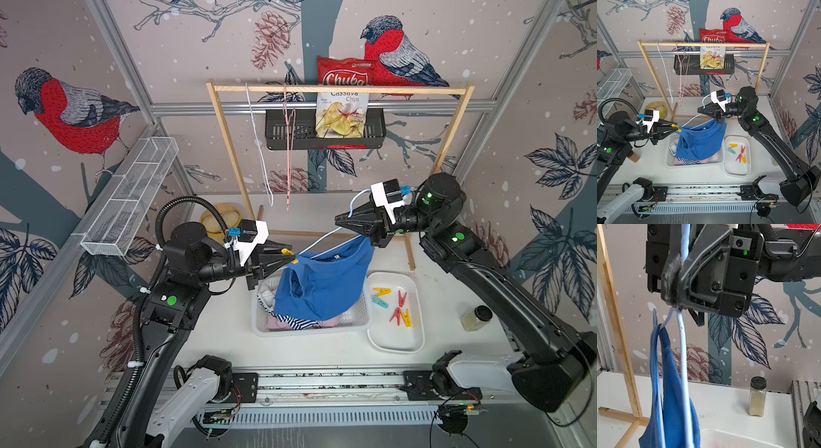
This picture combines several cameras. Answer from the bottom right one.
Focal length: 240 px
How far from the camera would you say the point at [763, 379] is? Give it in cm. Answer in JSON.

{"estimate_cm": 69}

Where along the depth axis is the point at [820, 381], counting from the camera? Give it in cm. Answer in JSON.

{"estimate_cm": 84}

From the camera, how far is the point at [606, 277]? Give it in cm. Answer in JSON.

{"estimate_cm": 51}

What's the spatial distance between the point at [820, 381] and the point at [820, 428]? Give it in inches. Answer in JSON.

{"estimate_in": 15}

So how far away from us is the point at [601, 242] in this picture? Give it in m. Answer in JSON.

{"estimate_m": 0.48}

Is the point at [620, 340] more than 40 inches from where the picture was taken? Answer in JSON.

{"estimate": false}

